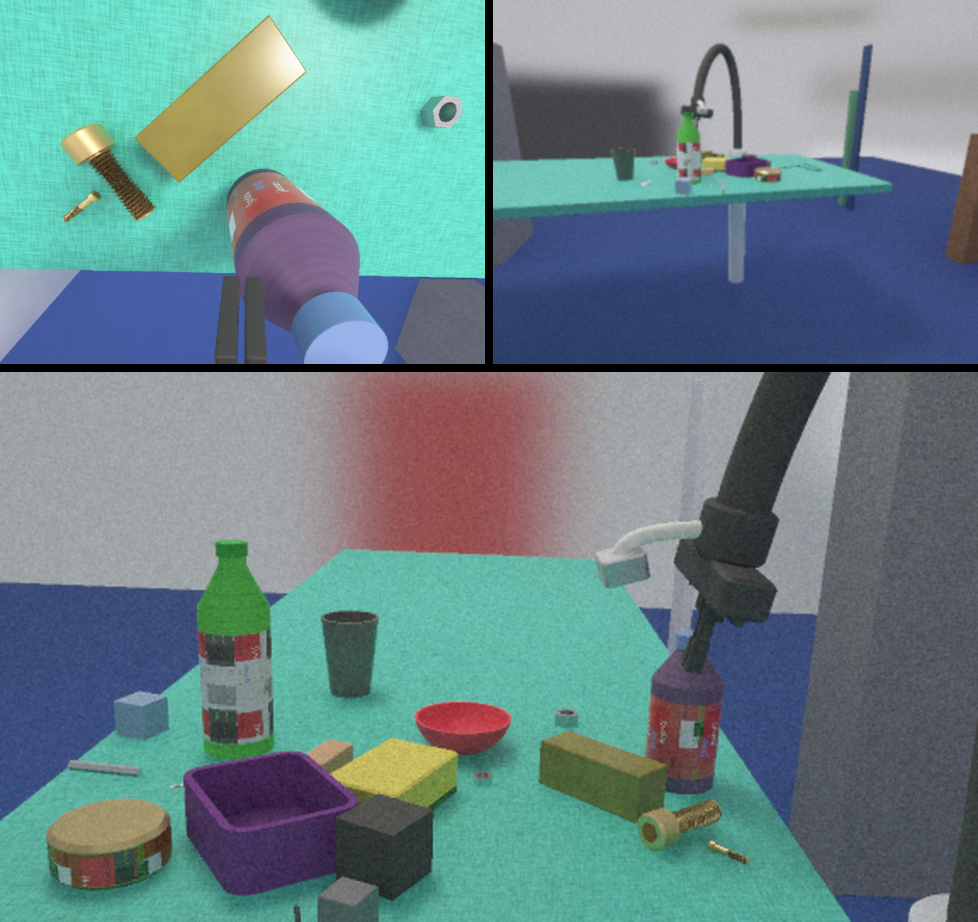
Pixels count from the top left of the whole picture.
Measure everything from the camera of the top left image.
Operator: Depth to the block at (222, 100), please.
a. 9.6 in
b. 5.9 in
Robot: b
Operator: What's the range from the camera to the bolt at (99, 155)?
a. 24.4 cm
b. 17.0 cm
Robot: b
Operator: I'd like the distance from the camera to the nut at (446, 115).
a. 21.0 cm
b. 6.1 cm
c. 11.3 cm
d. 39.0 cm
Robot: a
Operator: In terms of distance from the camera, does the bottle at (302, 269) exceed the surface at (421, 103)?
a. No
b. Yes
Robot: a
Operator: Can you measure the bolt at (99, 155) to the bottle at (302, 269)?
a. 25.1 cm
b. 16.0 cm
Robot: b
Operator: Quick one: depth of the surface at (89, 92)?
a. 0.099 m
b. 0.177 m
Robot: b
